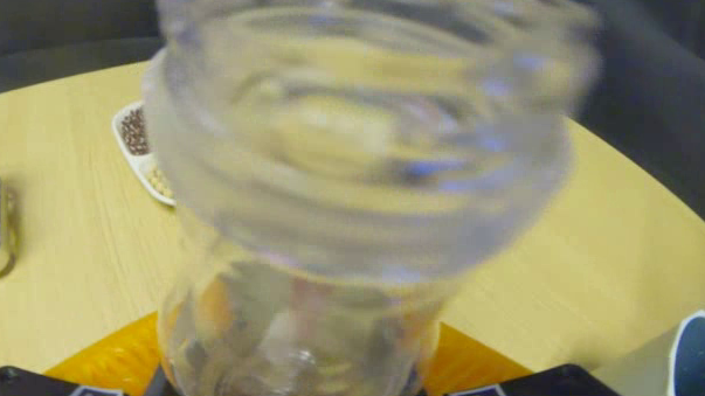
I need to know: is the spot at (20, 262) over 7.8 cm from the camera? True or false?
true
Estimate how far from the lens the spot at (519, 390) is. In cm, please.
It's about 7.7 cm away.
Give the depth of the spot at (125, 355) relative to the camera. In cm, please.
That's 9.2 cm.
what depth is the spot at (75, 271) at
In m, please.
The camera is 0.196 m from the spot at (75, 271).
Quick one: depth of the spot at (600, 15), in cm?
The spot at (600, 15) sits about 65.1 cm away.
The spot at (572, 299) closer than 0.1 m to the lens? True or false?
false
